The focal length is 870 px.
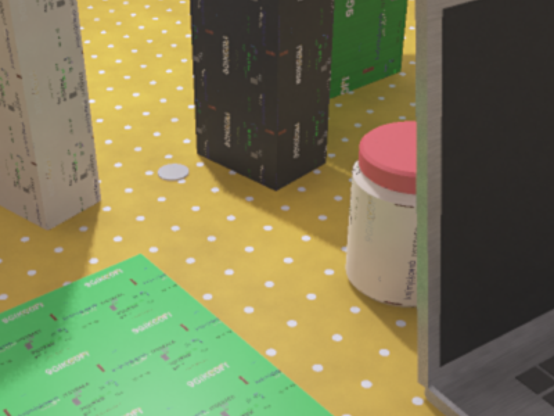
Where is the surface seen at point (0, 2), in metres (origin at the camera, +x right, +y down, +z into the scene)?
(-0.176, -0.131, 0.548)

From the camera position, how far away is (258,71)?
645mm

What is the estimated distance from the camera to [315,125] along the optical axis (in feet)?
2.269

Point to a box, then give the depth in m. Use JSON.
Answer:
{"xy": [262, 56], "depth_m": 0.636}

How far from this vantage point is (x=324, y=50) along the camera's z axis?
0.665 meters

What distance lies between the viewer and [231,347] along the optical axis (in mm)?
499

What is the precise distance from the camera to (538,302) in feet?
1.712

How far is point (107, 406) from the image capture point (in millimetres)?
456

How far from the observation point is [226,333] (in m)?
0.509

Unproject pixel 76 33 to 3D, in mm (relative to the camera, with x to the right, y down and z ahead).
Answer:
(-138, -120, 597)

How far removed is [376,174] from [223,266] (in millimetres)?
137

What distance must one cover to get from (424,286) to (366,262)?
94 millimetres

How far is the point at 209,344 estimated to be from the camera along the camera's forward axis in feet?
1.643
